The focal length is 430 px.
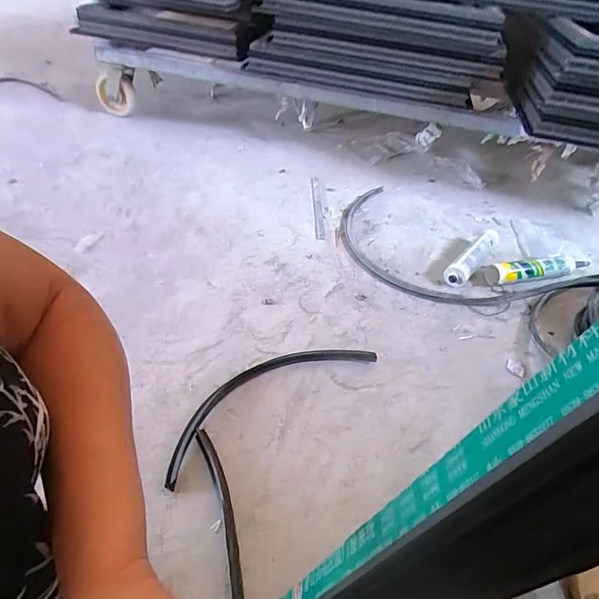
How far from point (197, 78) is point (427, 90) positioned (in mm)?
825

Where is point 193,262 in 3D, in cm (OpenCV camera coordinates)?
(-23.0, -8.1, 93.4)

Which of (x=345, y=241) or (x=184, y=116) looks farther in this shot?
(x=184, y=116)

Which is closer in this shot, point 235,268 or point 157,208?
point 235,268

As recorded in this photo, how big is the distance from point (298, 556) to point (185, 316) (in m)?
0.465

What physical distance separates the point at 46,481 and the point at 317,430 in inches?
18.78

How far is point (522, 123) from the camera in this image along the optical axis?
1.257 m

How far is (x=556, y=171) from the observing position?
149.5 centimetres

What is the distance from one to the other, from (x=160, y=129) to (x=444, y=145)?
99.3cm

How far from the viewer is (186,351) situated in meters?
0.760

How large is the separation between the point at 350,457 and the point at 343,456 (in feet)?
0.037

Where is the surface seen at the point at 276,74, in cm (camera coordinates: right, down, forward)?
(-7.0, -68.9, 132.0)

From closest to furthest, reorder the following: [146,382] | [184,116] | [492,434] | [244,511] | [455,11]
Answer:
1. [492,434]
2. [244,511]
3. [146,382]
4. [455,11]
5. [184,116]

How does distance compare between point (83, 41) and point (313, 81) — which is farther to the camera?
point (83, 41)

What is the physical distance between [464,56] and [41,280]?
1.195m

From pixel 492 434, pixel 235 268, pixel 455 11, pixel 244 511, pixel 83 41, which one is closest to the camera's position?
pixel 492 434

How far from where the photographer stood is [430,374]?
2.553 feet

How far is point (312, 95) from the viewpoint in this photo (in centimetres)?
139.7

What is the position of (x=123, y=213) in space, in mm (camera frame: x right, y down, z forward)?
(-438, -214, 1068)

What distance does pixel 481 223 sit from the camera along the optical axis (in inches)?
47.13

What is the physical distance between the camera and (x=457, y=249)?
1068 mm

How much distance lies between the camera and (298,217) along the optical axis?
3.730ft

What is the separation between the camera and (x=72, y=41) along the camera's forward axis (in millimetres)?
1767
